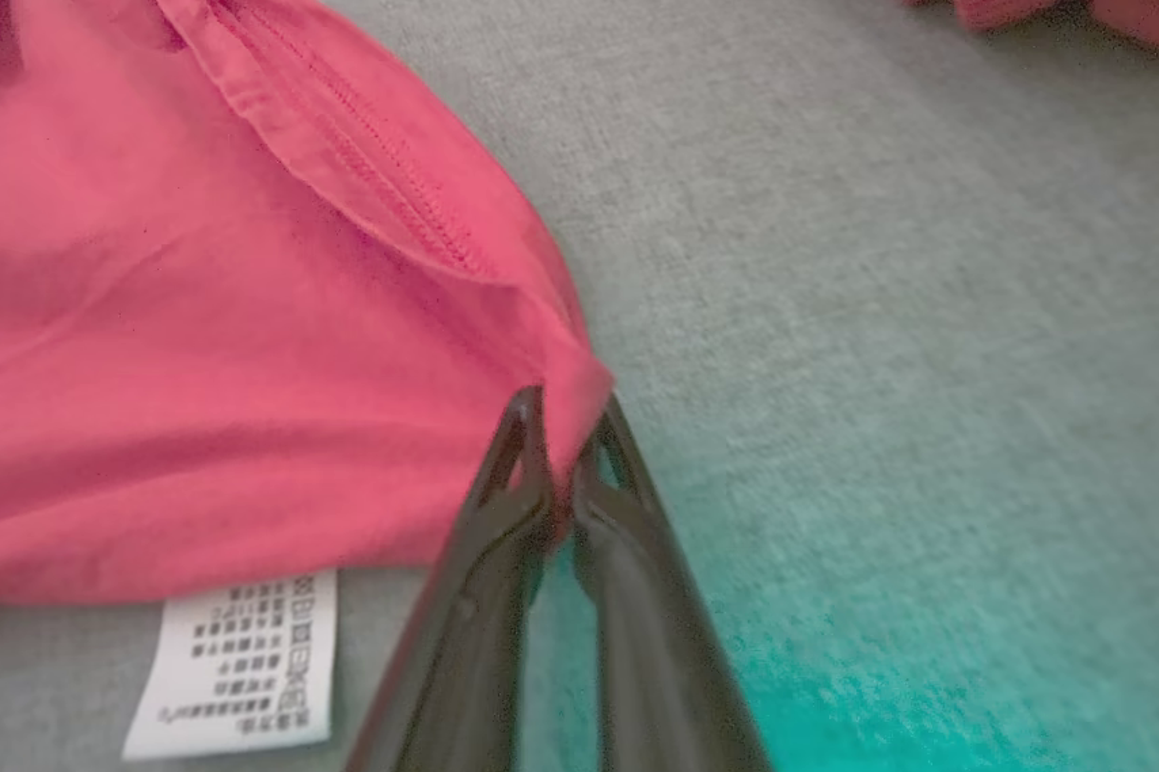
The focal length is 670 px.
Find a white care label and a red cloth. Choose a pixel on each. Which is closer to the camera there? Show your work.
White care label: at (239, 665), depth ≈ 8.9 cm
Red cloth: at (90, 314), depth ≈ 12.2 cm
Compare the depths: 8.9 < 12.2
Closer: white care label
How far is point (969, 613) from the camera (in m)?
0.083
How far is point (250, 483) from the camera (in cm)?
10.2
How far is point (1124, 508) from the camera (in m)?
0.087
